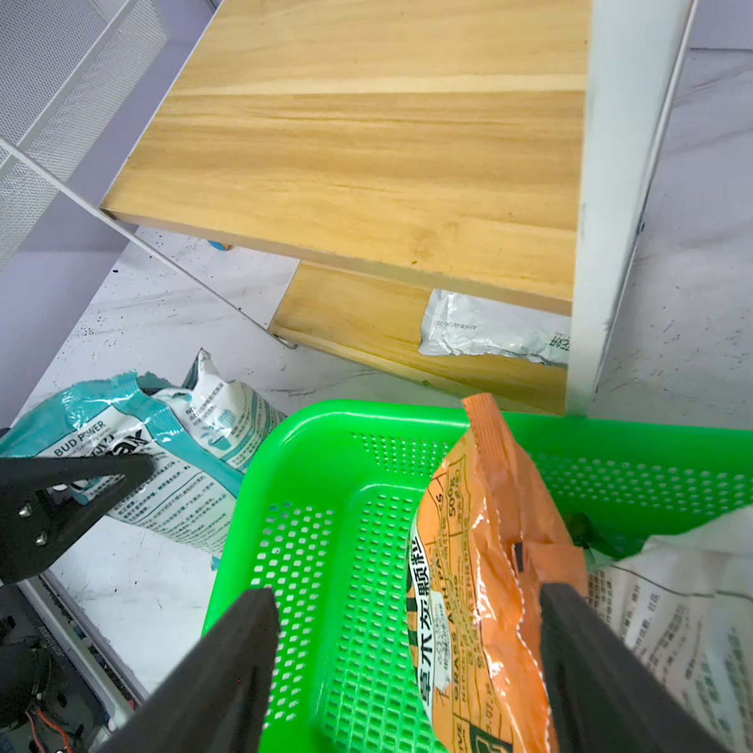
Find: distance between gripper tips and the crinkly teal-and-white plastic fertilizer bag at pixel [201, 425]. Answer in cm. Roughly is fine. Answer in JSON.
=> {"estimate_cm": 22}
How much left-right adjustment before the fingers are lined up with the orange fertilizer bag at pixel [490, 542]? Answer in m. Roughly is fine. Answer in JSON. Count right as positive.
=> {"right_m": 0.03}
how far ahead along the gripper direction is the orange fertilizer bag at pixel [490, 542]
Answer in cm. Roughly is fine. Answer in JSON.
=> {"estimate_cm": 6}
